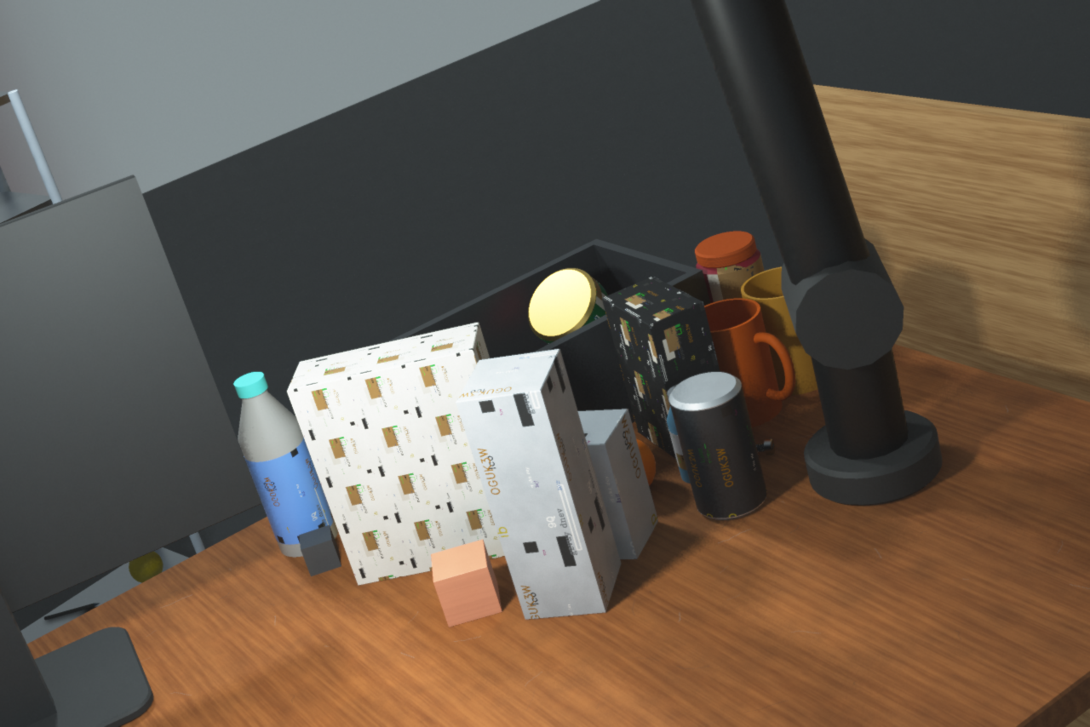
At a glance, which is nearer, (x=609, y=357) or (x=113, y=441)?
(x=113, y=441)

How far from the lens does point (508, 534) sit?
1385 mm

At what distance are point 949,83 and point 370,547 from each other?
3.643 meters

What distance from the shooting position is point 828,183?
1.345 metres

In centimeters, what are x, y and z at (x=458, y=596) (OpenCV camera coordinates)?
(-7.6, 20.4, 143.4)

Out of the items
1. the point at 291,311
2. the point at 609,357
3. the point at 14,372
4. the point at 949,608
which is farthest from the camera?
the point at 291,311

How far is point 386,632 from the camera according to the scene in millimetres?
1466

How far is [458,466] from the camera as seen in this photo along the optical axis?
4.889 feet

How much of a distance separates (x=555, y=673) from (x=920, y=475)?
0.369 metres

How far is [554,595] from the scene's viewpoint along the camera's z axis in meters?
1.405

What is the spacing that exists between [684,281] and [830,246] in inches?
13.73

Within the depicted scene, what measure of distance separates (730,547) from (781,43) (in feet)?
1.448

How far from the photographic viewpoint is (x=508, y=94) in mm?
5938

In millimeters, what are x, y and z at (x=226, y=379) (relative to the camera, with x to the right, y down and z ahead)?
(-814, 40, 4175)

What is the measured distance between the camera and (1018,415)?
59.68 inches

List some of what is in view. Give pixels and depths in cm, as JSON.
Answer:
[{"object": "can", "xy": [565, 304], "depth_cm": 172.1}]

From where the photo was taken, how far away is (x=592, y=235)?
4418 mm

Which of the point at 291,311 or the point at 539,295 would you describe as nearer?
the point at 539,295
